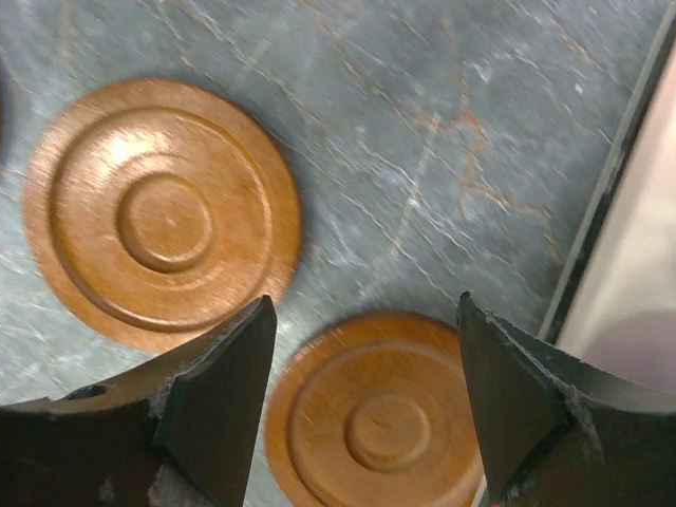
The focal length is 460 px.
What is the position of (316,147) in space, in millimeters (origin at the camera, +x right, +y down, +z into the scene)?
(-8, -43, 186)

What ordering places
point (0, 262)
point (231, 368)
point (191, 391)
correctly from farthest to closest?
point (0, 262), point (231, 368), point (191, 391)

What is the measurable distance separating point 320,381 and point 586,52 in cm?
17.2

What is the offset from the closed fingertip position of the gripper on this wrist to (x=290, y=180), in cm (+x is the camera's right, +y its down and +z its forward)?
(-2.7, -4.6, 3.0)

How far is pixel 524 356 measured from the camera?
0.090 metres

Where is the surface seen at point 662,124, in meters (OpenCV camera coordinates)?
(0.128, -0.051, 0.171)

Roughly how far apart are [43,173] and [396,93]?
140 millimetres

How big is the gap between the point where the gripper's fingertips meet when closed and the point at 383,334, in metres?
0.046

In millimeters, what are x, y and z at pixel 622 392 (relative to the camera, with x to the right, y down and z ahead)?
(45, 22, 69)

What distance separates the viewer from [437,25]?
17.4 centimetres

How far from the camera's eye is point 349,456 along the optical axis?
0.673 ft

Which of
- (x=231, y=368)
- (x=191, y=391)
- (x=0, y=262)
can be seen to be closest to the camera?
(x=191, y=391)

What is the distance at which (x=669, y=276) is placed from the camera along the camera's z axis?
182 mm

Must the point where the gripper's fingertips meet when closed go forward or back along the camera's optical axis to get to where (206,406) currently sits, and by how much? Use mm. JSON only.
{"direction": "back", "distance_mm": 61}

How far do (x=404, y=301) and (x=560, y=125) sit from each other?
97mm

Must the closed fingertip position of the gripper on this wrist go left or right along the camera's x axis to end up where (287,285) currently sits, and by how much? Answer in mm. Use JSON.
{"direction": "left", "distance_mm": 30}

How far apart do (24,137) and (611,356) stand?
257 mm

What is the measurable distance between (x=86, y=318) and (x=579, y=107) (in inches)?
8.61

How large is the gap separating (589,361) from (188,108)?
19.3 centimetres

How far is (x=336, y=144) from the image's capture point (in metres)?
0.185

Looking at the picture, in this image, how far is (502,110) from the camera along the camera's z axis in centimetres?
17.8

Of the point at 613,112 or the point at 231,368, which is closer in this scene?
the point at 231,368

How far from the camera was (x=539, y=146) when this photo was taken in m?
0.180

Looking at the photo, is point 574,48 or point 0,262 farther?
point 0,262

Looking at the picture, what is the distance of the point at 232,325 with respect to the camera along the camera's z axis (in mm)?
116

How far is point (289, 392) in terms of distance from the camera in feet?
0.652
